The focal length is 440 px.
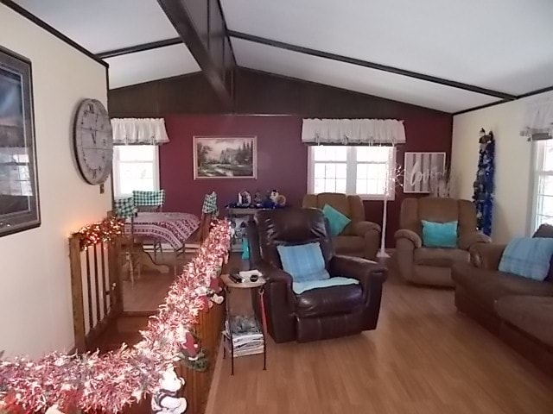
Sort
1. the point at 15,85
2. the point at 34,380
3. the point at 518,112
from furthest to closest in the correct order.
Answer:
the point at 518,112, the point at 15,85, the point at 34,380

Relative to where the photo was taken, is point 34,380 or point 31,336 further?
point 31,336

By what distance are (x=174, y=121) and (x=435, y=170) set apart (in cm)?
426

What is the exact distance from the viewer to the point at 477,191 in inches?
229

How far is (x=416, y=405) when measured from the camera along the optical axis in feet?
8.90

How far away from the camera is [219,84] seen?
4418 millimetres

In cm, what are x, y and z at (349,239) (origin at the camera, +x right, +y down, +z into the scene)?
(95, 42, 579)

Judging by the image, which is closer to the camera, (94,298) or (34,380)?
(34,380)

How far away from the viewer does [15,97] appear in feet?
8.41

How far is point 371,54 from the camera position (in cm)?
466

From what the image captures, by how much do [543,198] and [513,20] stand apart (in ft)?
7.98

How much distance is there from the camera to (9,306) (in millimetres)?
2535

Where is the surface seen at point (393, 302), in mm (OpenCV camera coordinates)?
(1242, 1013, 4703)

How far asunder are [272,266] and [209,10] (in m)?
2.11

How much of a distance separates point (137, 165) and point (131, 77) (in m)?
1.50

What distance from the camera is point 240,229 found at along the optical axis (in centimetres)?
692

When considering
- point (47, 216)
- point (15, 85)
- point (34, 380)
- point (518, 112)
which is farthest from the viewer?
point (518, 112)

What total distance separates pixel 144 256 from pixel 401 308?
3393mm

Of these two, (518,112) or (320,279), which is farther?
(518,112)

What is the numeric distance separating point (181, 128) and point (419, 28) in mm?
4375

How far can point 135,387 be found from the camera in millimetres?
1678

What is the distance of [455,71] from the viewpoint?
4.67m

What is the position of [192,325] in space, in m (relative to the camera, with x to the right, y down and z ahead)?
(-0.41, 0.58, 2.18)
